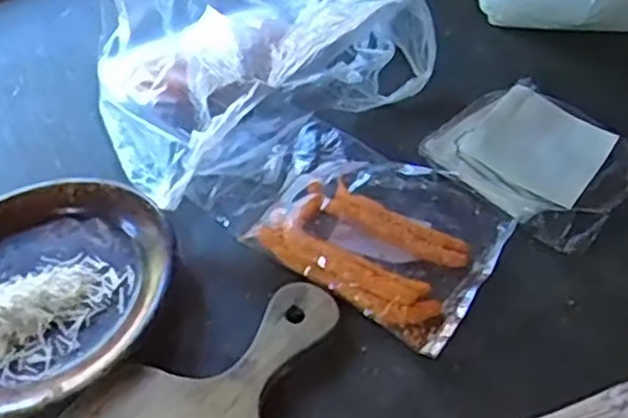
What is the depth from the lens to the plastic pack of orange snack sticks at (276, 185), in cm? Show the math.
Edges: (229, 134), (478, 292)
Actual span across the view ≈ 23.0 cm
Apparent span = sqrt((478 - 229)^2 + (292 - 134)^2) = 295 px
Focal length ≈ 720 px
Depth = focal length * actual span / apparent span = 720 * 23.0 / 295 = 56.1 cm
